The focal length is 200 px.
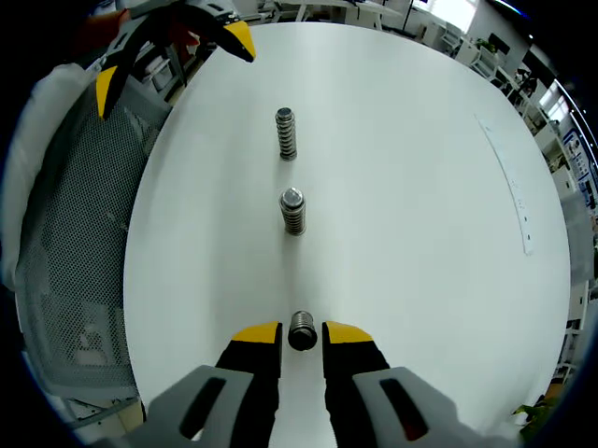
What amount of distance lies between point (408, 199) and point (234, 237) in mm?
174

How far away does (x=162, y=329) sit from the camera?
0.466 ft

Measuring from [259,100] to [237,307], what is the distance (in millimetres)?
251

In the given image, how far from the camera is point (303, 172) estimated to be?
18.6 cm

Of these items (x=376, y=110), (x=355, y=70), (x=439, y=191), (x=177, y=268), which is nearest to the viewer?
(x=177, y=268)

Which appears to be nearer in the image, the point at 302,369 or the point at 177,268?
the point at 302,369

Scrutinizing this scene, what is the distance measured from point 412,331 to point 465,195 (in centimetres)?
17.8

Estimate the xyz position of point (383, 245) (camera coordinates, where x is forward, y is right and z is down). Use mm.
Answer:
(167, 73, 12)

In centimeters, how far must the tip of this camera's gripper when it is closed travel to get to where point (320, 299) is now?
3.2

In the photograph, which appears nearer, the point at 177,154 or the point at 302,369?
the point at 302,369

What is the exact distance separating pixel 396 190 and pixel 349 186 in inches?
1.98

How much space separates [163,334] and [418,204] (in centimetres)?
29.2

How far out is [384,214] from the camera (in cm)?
17.5

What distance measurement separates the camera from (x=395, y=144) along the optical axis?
0.655 feet

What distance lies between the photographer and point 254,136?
0.656 feet

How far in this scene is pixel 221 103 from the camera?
22.1 cm

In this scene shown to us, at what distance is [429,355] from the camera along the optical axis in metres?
0.136

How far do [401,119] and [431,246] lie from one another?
17.6 centimetres

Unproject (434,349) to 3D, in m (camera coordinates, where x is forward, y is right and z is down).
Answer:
(0.137, 0.133, 0.119)

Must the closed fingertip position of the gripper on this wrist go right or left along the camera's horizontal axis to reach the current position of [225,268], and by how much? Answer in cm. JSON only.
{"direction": "left", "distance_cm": 7.1}

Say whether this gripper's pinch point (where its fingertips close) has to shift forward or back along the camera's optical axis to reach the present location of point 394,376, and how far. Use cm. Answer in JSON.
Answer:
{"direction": "back", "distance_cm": 7.5}

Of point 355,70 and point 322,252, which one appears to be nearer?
point 322,252

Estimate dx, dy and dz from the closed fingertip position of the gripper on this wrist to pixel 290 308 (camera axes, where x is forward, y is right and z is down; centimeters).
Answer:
(2.7, -1.4, 0.1)

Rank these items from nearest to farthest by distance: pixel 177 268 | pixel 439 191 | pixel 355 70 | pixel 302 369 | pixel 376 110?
pixel 302 369, pixel 177 268, pixel 439 191, pixel 376 110, pixel 355 70

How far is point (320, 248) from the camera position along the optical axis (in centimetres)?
16.6

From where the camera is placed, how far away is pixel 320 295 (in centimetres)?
15.5

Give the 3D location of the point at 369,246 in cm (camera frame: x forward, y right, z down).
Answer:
(16.6, 5.9, 1.4)
